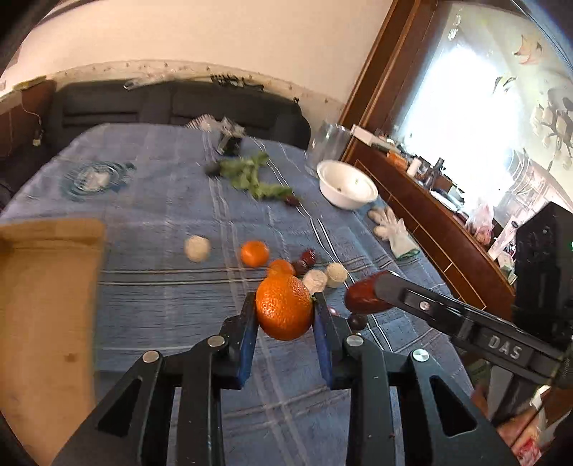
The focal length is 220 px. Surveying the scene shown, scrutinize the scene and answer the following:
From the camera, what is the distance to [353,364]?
0.227ft

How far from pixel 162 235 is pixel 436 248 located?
2.599 ft

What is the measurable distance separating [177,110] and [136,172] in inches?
37.10

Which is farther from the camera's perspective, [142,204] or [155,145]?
[155,145]

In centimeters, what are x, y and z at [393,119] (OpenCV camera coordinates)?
(64.4, -73.1, 105.9)

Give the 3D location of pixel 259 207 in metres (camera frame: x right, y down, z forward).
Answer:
(-0.042, -0.055, 0.357)

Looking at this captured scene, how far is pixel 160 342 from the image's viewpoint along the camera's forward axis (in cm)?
15.7

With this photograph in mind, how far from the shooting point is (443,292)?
354mm

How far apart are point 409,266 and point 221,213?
367 millimetres

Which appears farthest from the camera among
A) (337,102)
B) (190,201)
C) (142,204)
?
(337,102)

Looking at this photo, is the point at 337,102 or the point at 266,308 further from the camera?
the point at 337,102

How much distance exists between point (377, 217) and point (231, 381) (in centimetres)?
47.5

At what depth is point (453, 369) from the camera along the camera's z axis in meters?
0.223

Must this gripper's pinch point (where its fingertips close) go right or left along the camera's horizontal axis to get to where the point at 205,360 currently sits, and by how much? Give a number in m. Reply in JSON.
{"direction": "left", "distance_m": 0.028}

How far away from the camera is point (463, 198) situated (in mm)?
695

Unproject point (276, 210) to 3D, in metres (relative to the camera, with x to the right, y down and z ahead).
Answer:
(-0.015, -0.051, 0.365)

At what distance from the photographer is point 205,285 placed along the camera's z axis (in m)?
0.222

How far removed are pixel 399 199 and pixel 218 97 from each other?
109.9 cm

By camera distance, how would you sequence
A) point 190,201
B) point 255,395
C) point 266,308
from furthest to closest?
point 190,201
point 255,395
point 266,308

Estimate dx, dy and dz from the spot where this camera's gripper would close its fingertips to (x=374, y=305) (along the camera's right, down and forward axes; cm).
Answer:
(6.5, 1.1, 1.5)

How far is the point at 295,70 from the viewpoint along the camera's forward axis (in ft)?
3.917

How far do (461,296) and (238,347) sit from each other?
2.539 ft

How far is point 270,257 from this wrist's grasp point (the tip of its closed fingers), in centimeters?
15.6

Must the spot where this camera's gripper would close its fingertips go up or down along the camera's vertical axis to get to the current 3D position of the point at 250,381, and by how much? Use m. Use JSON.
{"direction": "down", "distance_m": 0.087}

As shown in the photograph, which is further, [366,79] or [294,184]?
[366,79]

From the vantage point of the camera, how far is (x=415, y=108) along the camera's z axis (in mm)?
961

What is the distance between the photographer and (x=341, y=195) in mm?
420
